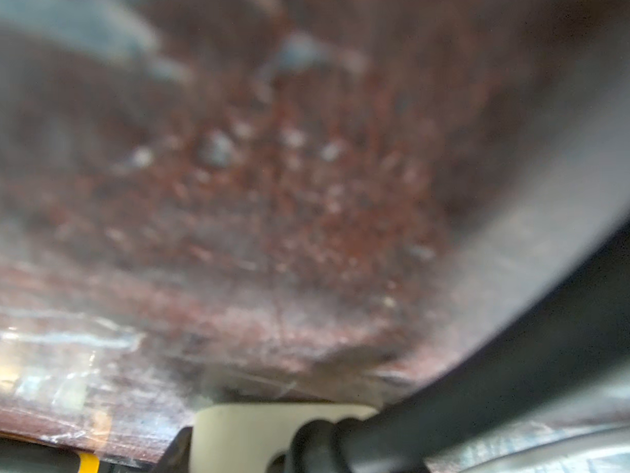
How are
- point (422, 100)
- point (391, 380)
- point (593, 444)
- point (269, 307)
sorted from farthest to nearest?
point (593, 444) > point (391, 380) > point (269, 307) > point (422, 100)

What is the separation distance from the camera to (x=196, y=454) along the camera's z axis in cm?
7.6

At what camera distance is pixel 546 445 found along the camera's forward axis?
0.341 feet

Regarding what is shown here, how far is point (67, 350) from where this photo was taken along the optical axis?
0.197 feet

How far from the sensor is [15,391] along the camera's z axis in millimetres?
85

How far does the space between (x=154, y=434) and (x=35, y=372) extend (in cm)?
6.8

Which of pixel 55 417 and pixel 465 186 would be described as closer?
pixel 465 186

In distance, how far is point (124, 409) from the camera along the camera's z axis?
94mm

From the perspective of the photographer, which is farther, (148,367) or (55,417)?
(55,417)

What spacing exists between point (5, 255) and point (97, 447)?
0.586ft

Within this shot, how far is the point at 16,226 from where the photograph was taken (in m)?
0.03

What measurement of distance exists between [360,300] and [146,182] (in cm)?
2.7

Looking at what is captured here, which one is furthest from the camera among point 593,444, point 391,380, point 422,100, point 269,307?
point 593,444

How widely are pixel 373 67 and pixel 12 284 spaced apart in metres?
0.05

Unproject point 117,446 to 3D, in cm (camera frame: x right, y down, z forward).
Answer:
(-9.6, 9.5, 15.8)

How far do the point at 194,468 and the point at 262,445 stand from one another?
1.8 centimetres

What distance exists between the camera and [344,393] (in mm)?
73

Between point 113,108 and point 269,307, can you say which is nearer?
point 113,108

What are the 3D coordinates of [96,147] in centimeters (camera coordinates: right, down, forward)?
(-1.7, -0.6, 2.6)

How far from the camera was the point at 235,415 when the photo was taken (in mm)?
75

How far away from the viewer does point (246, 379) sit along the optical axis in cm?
6.8

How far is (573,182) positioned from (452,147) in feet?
0.03

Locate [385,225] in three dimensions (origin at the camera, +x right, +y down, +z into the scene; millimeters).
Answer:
(6, -1, 32)
